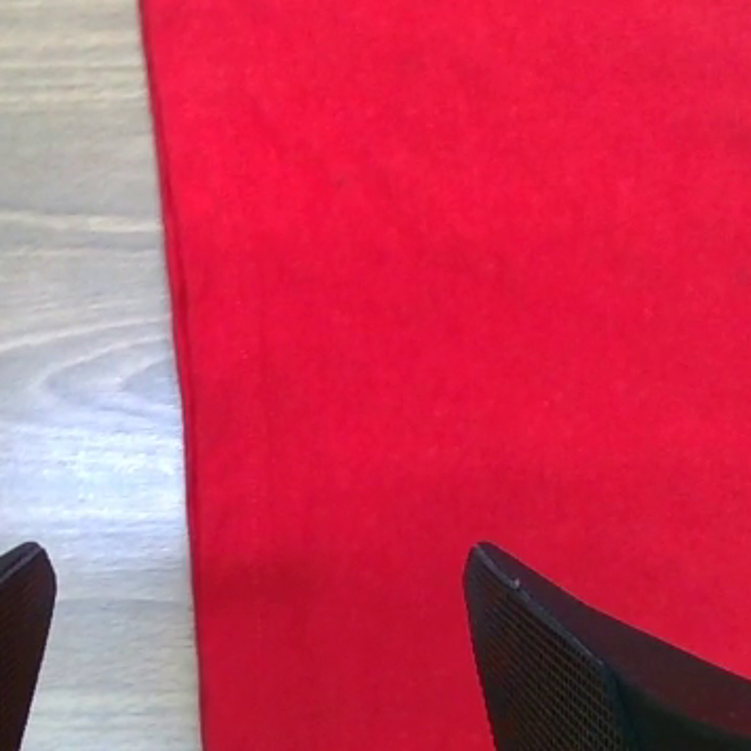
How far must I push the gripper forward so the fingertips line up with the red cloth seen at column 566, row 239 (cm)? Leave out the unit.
12.8
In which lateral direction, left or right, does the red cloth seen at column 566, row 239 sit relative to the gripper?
right
